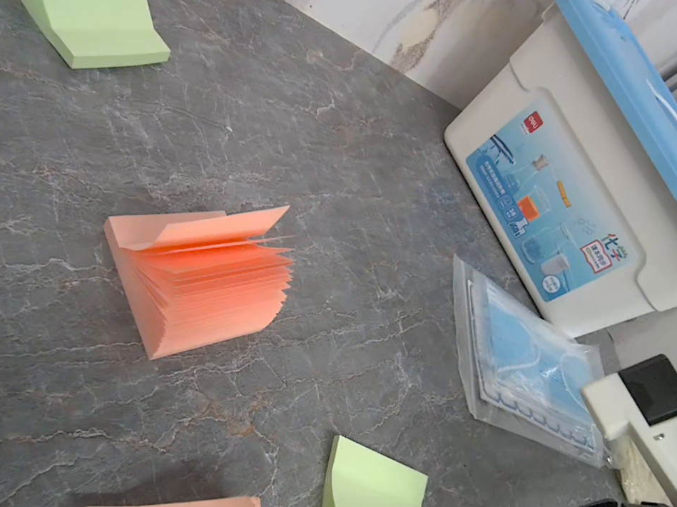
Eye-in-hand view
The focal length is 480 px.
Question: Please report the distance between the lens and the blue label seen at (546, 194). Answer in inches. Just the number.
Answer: 20.0

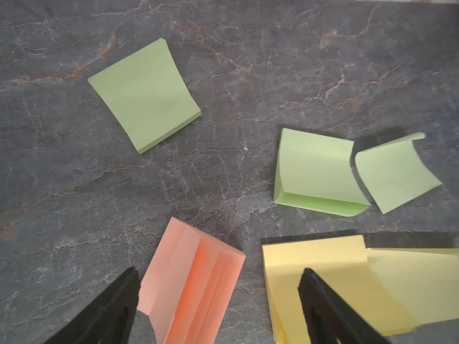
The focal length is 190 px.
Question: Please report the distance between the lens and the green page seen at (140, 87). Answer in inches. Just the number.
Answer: 7.3

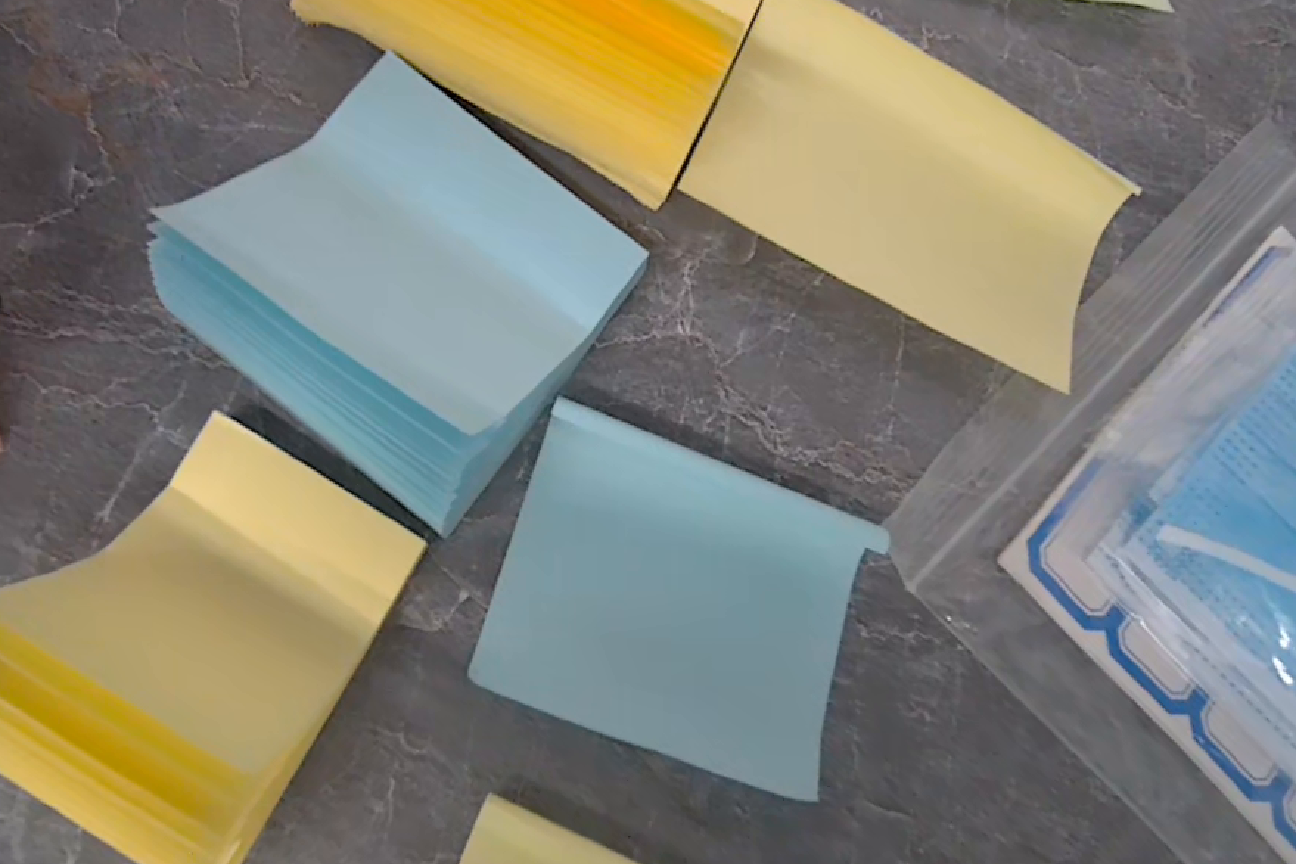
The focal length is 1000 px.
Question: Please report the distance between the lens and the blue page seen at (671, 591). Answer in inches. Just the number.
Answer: 8.9

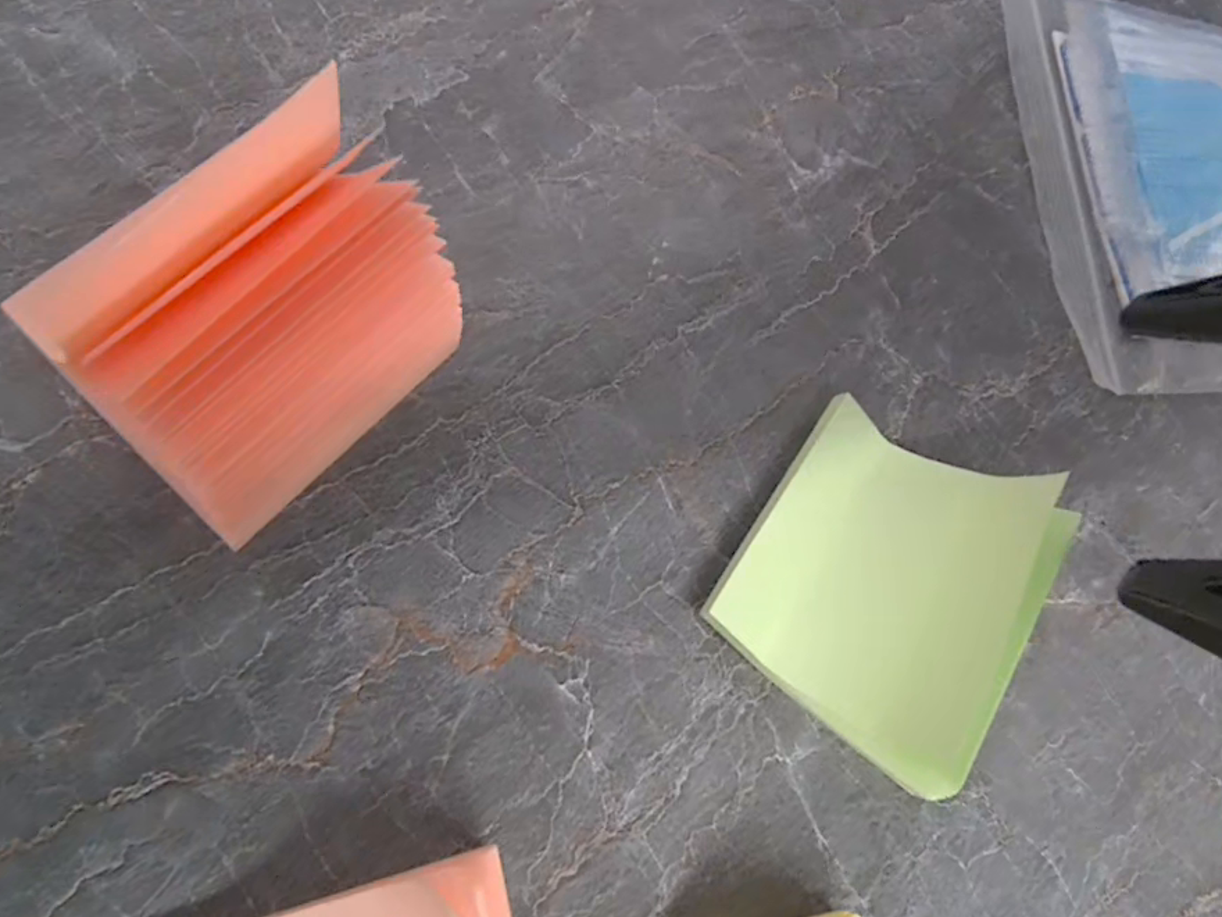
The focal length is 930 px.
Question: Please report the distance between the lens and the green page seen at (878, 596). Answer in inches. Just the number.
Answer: 10.1

